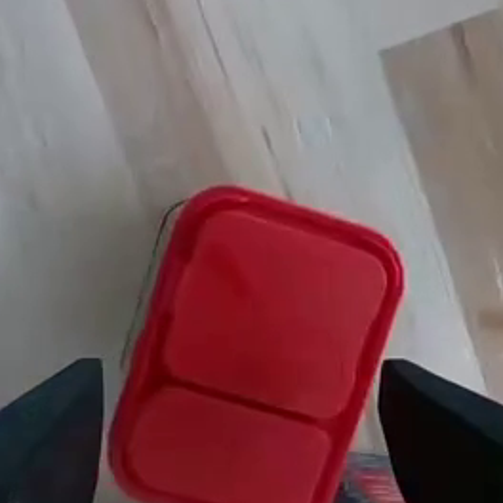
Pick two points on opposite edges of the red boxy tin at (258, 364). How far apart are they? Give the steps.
True span: about 4.6 cm
Opposite edges: (142, 330), (366, 396)
Span in pixels = sqrt((366 - 142)^2 + (396 - 330)^2) = 234 px
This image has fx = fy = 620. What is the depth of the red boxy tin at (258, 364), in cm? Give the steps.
Depth = focal length * true span / span in pixels = 620 * 4.6 / 234 = 12.2 cm
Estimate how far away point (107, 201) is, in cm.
19.5
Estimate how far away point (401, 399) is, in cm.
9.5
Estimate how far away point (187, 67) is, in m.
0.19
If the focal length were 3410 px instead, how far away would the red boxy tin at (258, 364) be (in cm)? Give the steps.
Depth = focal length * true span / span in pixels = 3410 * 4.6 / 234 = 67.0 cm
